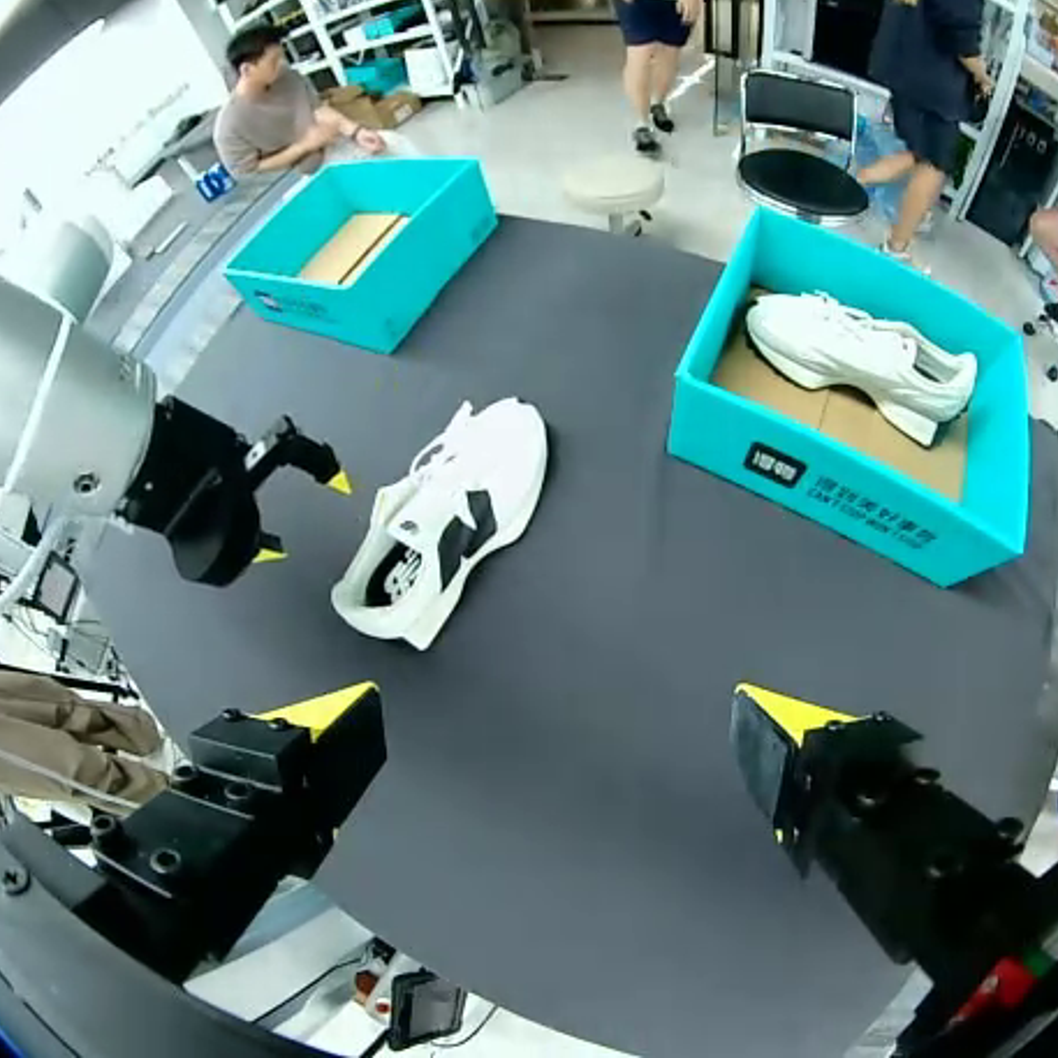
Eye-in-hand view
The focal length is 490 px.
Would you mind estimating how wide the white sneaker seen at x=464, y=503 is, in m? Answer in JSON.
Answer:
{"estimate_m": 0.114}
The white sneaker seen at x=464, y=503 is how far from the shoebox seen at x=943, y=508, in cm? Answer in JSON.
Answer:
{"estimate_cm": 43.8}
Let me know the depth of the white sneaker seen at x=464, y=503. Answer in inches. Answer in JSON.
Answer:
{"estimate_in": 17.8}
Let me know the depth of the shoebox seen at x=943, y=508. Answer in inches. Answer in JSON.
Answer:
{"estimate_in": 12.6}
